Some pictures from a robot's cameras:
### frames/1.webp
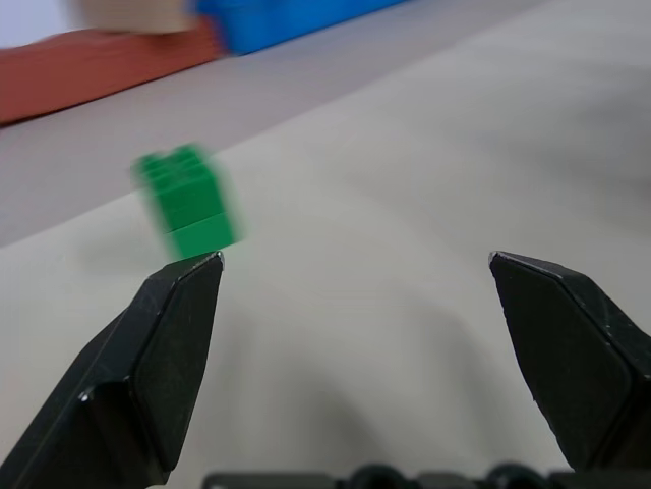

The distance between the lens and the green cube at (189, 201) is 0.176 m.
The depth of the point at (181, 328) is 0.074 m.
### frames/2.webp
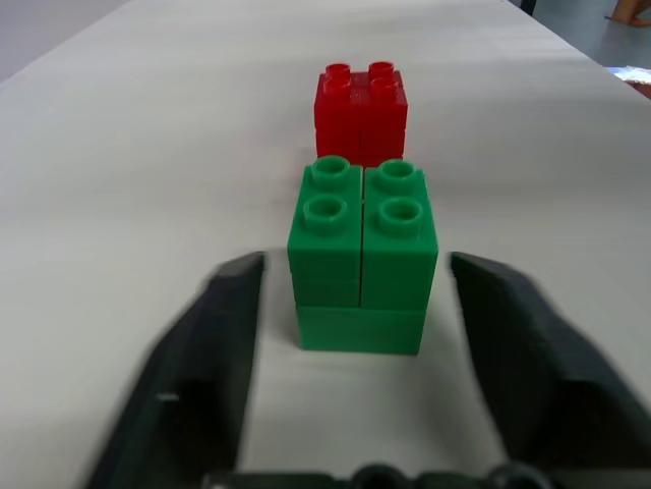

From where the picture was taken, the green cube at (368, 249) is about 0.087 m away.
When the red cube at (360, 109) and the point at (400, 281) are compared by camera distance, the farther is the red cube at (360, 109).
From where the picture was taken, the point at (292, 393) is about 0.096 m away.
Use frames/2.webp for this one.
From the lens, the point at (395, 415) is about 0.091 m away.
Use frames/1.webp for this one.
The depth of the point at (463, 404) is 0.111 m.
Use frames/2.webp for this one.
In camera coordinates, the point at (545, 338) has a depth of 0.067 m.
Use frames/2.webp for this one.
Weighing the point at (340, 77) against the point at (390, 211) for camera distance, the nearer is the point at (390, 211).
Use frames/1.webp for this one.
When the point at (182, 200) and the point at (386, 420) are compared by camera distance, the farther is the point at (182, 200).
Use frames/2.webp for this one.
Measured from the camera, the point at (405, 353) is 0.103 m away.
